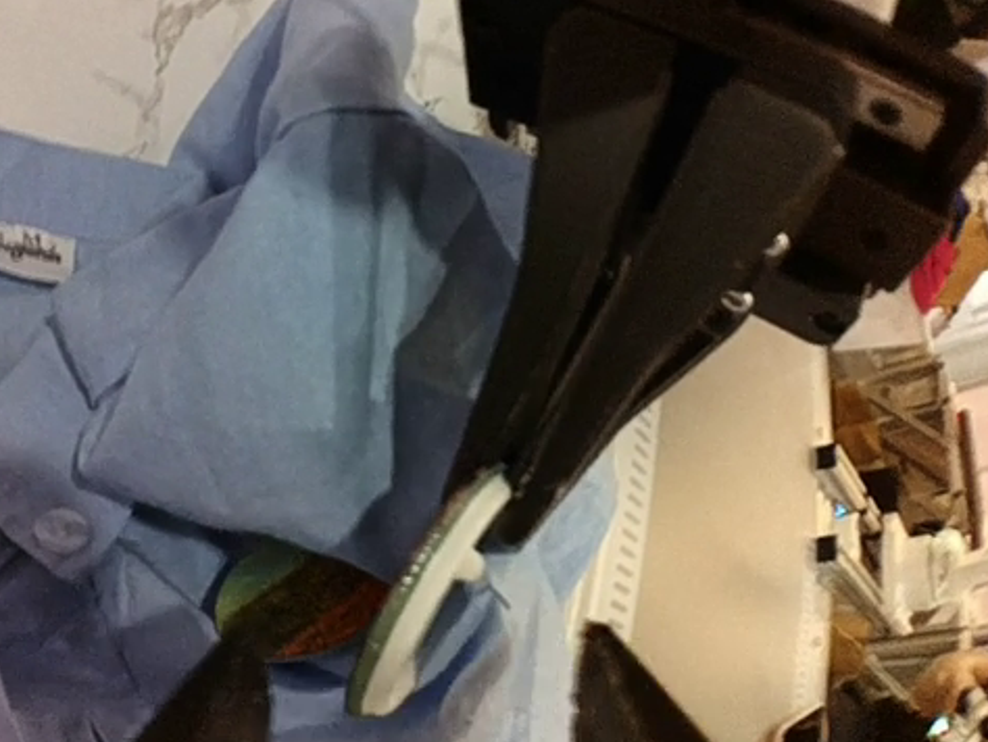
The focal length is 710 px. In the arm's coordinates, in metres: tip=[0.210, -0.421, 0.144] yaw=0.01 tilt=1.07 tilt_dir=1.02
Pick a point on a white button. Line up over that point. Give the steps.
White button: at (63, 532)
Going straight down, the gripper lands at: (419, 662)
Gap right in the image ≈ -0.031 m
Gap up in the image ≈ 0.017 m
Image right, in the arm's axes = (cos(yaw), sin(yaw)) = (cos(0.01), sin(0.01)) = (1.000, 0.010)
Image up, in the arm's axes = (-sin(yaw), cos(yaw)) = (-0.010, 1.000)
Move = gap right × image right + gap up × image up = -0.031 × (1.000, 0.010) + 0.017 × (-0.010, 1.000) = (-0.031, 0.017) m
New position = tip + move = (0.210, -0.421) + (-0.031, 0.017) = (0.179, -0.404) m
Length of the move = √((-0.031)² + 0.017²) = 0.035 m
Lined up before moving (within 0.02 m)? 0.035 ≥ 0.02, so no
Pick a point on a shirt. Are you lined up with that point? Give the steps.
Shirt: at (17, 472)
Going straight down, the gripper lands at: (419, 662)
Gap right in the image ≈ -0.041 m
Gap up in the image ≈ 0.029 m
Image right, in the arm's axes = (cos(yaw), sin(yaw)) = (cos(0.01), sin(0.01)) = (1.000, 0.010)
Image up, in the arm's axes = (-sin(yaw), cos(yaw)) = (-0.010, 1.000)
Move = gap right × image right + gap up × image up = -0.041 × (1.000, 0.010) + 0.029 × (-0.010, 1.000) = (-0.041, 0.029) m
New position = tip + move = (0.210, -0.421) + (-0.041, 0.029) = (0.169, -0.392) m
Length of the move = √((-0.041)² + 0.029²) = 0.050 m
Lined up (within 0.02 m)? 0.050 ≥ 0.02, so no
